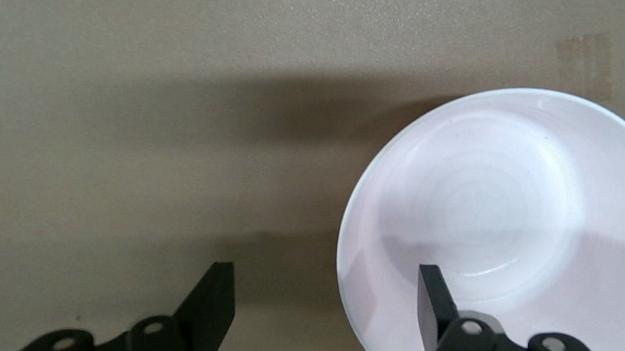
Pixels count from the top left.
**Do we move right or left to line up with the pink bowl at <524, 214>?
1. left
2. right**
2

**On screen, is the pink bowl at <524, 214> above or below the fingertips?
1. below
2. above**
2

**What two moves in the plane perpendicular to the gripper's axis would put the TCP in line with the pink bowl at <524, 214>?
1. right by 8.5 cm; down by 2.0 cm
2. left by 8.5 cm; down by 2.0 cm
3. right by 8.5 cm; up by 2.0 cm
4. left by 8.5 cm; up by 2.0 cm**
3

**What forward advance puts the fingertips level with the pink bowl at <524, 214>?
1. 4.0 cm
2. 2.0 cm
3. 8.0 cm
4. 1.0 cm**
2

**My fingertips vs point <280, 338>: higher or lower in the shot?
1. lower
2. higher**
2

